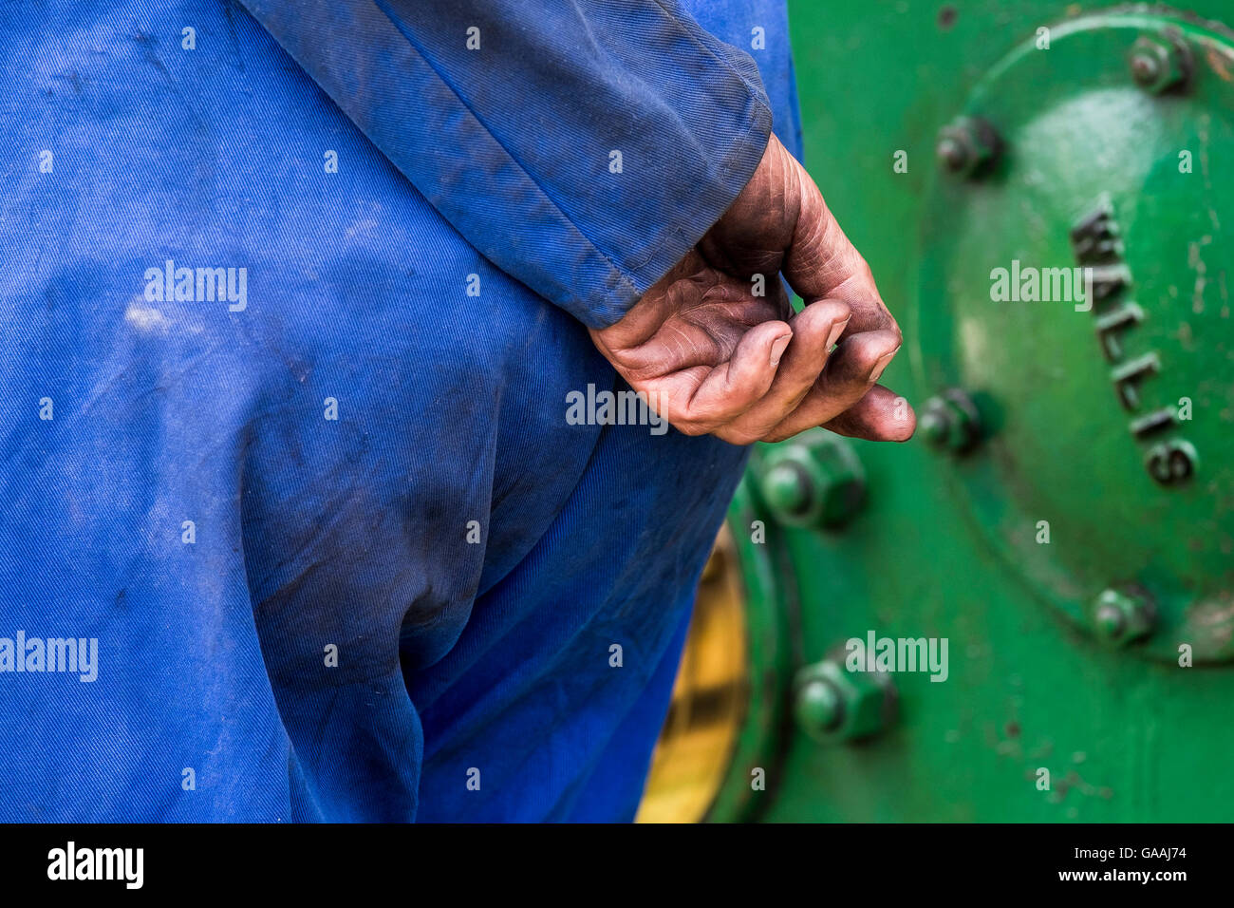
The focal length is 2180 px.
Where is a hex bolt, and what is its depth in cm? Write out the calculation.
Position in the image: (811, 480)
Edge pixels: (757, 477), (864, 483)
Size in the image = sqrt((864 - 757)**2 + (483 - 477)**2) = 107 px
Physical size ~ 6.0 cm
Distance = focal length * physical size / size in the image = 2180 * 6.0 / 107 = 122.2 cm
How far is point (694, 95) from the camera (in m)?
0.808
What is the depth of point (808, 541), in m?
1.269
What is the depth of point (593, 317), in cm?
80.9
